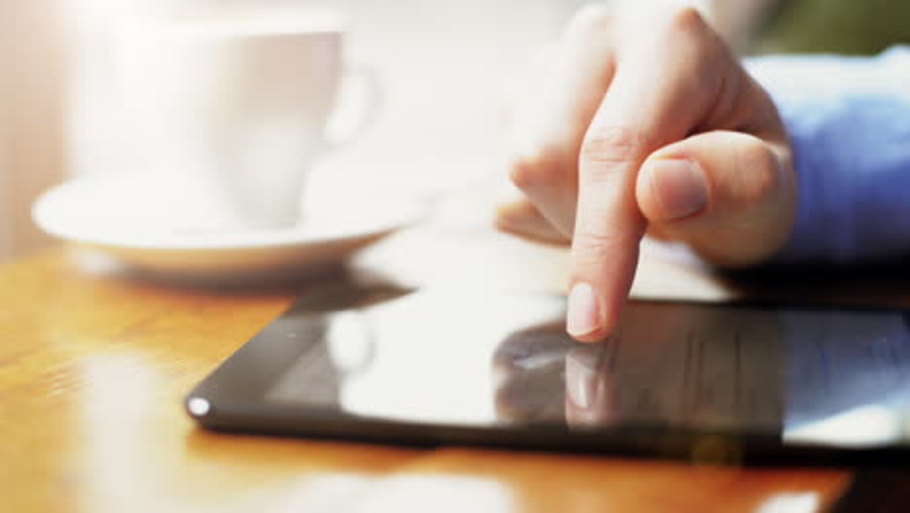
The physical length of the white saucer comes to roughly 15 cm.
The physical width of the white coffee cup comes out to 9 cm.
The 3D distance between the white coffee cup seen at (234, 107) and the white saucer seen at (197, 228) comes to 6 cm.
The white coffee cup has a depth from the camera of 59 cm.
